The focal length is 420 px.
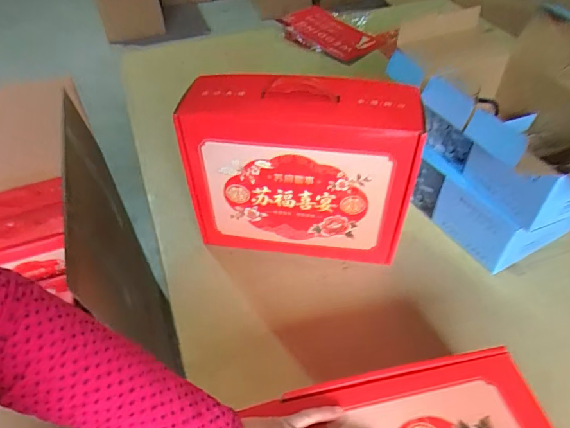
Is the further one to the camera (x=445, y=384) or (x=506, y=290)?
(x=506, y=290)

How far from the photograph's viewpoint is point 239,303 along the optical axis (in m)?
0.67

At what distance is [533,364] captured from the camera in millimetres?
597

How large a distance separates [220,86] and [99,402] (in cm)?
43.6

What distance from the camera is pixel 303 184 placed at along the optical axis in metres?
0.61

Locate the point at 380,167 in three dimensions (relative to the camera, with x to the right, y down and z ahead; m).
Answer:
(0.132, -0.064, 0.576)

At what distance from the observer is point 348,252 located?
710 mm

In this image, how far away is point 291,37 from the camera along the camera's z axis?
1.27m

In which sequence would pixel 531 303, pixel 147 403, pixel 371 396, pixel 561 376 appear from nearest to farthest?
pixel 147 403 → pixel 371 396 → pixel 561 376 → pixel 531 303

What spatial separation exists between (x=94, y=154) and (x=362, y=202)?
0.73 meters

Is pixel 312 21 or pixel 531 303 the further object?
pixel 312 21

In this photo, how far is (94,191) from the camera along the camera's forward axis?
3.194 feet

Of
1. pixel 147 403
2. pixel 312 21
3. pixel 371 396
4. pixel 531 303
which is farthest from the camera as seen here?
pixel 312 21

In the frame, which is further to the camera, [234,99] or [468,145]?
[468,145]

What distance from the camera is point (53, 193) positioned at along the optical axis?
1.06 m

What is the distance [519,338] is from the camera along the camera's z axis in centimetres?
61.6

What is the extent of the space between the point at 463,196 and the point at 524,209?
0.334 feet

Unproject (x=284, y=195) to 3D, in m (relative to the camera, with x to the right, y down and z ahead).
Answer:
(0.000, -0.028, 0.639)

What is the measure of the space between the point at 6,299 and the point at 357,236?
0.49 m

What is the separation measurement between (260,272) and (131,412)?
391 millimetres

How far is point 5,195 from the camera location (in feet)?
3.37

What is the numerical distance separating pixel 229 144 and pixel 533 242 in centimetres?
51.8

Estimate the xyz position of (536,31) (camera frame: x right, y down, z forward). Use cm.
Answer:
(42.1, -30.6, 70.2)
